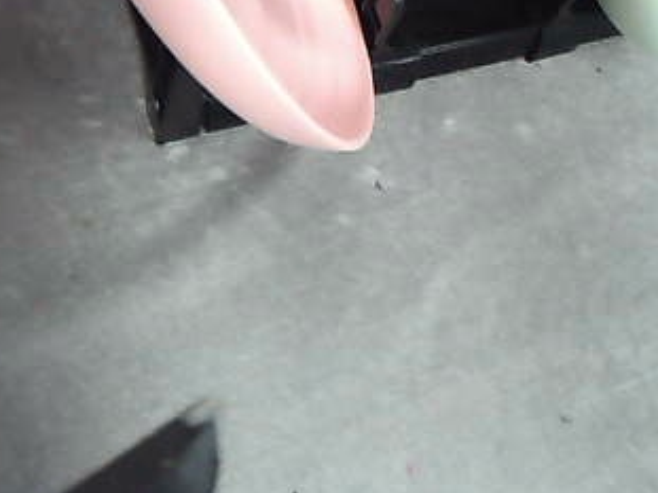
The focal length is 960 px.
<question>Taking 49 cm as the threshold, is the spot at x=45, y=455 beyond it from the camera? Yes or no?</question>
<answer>No</answer>
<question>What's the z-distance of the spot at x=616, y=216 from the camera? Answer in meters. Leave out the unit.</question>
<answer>0.410</answer>
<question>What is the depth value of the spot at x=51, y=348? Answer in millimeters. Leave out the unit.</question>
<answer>348</answer>
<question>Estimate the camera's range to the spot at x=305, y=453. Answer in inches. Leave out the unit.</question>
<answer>14.1</answer>
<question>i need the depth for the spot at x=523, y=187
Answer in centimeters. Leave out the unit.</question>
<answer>40.3</answer>
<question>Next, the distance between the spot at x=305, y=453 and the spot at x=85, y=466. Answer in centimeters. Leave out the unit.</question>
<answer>7.4</answer>
